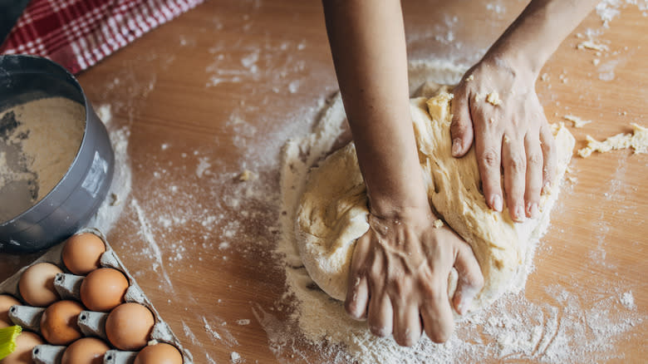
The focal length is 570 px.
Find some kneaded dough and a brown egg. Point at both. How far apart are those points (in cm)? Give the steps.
Kneaded dough: pixel (447, 197), depth ~ 56.6 cm
Brown egg: pixel (104, 289), depth ~ 56.5 cm
Difference in the image plane ~ 35.5 cm
Depth difference = 56.6 - 56.5 = 0.1 cm
Total distance = sqrt(difference in the image plane**2 + depth difference**2) = sqrt(35.5**2 + 0.1**2) = 35.5 cm
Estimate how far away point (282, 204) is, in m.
0.662
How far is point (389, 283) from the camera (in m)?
0.548
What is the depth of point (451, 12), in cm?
75.7
